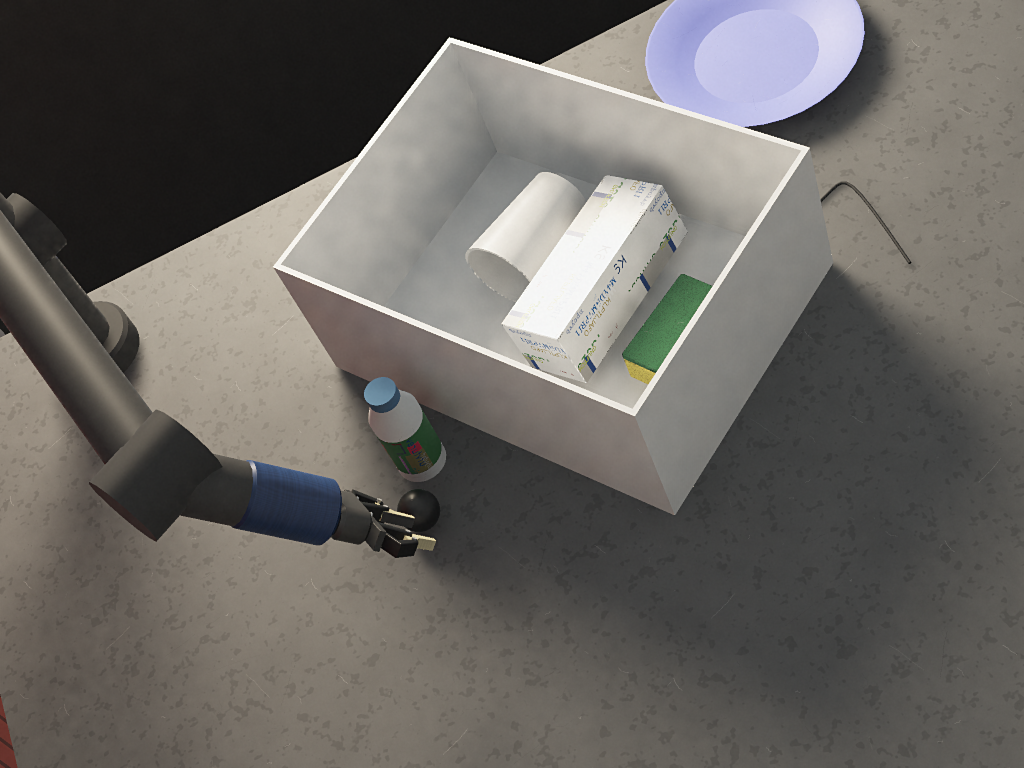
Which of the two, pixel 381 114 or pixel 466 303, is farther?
pixel 381 114

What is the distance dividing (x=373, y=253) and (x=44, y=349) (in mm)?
411

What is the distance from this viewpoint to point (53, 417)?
1.847 meters

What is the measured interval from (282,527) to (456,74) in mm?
564

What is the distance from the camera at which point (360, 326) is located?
64.74 inches

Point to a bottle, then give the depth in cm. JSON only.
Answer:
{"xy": [404, 431], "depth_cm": 161.0}

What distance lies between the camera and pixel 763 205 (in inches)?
65.50

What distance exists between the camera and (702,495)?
1589 mm

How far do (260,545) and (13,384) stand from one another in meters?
0.384

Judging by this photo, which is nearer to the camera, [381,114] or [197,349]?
[197,349]

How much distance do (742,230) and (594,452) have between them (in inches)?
11.82

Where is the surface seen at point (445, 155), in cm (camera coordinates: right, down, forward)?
(-6.7, -23.2, 180.3)

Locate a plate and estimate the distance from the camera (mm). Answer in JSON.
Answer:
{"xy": [752, 56], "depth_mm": 1852}

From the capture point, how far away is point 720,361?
1.552 m

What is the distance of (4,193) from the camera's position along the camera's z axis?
2253 mm

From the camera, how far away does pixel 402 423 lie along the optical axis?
160.6 cm

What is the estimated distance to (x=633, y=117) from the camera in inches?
65.58

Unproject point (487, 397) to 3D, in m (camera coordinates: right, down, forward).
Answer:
(-0.022, 0.012, 1.609)

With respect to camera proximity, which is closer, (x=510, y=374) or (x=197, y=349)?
(x=510, y=374)
